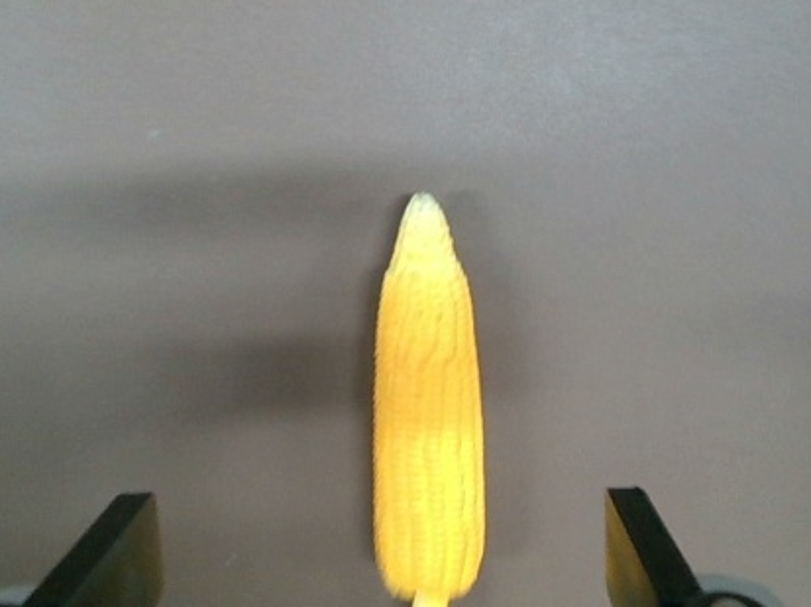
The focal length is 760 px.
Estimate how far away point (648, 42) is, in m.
0.336
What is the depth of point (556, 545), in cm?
37.3
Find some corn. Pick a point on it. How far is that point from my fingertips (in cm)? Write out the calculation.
Where the fingertips would meet: pixel (385, 499), depth ≈ 16.4 cm
Corn: pixel (431, 417), depth ≈ 31.3 cm
Forward = object depth − fingertip depth = 31.3 − 16.4 = 14.9 cm
Right of the fingertips ≈ 0.9 cm
Down from the fingertips ≈ 2.0 cm
Straight-line distance = √(forward² + right² + down²) = √(14.9² + 0.9² + 2.0²) = 15.1 cm
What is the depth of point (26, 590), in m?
0.372
